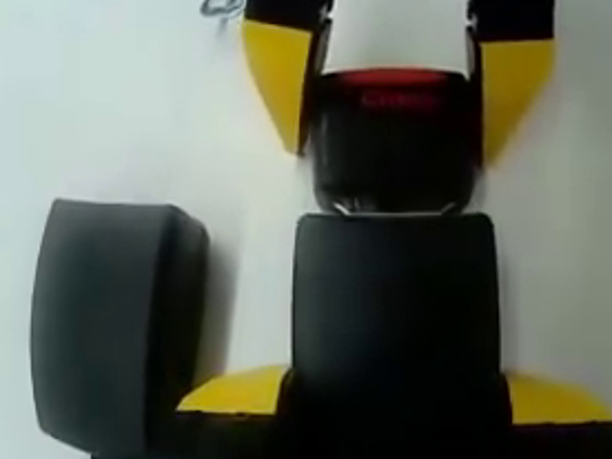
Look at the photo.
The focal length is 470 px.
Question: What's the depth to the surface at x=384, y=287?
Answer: From the viewpoint of this photo, the surface at x=384, y=287 is 105 millimeters away.

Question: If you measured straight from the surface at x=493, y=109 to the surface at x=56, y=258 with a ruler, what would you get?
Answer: In the real scene, the surface at x=493, y=109 and the surface at x=56, y=258 are separated by 138 millimeters, point to point.

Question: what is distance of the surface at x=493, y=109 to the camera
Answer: The camera is separated from the surface at x=493, y=109 by 121 millimeters.

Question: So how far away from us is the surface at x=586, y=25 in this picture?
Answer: The range from the camera to the surface at x=586, y=25 is 162 millimeters.

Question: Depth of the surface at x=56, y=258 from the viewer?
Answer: From the viewpoint of this photo, the surface at x=56, y=258 is 132 millimeters away.

